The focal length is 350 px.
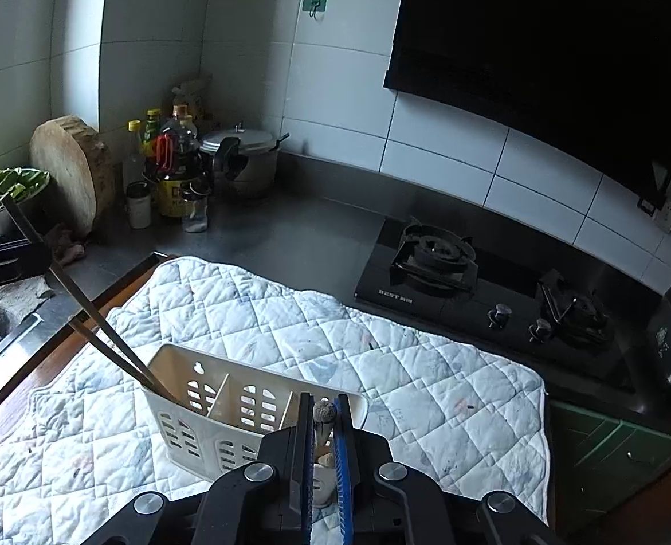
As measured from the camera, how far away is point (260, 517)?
0.202 ft

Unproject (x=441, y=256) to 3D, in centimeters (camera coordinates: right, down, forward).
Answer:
(24.7, -4.1, 80.1)

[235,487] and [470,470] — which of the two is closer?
[235,487]

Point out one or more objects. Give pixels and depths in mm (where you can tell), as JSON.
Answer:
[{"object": "quilted cloth", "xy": [377, 362], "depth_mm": 513}, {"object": "white slotted plastic caddy", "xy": [228, 414]}]

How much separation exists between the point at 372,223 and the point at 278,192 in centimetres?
30.7

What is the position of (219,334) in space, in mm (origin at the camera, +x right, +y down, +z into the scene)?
(-174, 91, 506)

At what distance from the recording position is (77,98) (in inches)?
25.99

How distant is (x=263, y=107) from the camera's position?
1.01 m

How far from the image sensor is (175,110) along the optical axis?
69.7 centimetres

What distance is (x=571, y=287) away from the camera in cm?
81.8

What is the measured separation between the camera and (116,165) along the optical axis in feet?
2.57

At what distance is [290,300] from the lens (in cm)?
60.0

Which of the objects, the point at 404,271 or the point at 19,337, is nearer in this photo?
the point at 19,337

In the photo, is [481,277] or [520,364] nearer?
[520,364]

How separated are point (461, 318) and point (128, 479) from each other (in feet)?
2.14

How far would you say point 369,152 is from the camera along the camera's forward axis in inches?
39.47

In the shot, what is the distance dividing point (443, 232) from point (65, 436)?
90.8 centimetres

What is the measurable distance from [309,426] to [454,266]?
747 millimetres
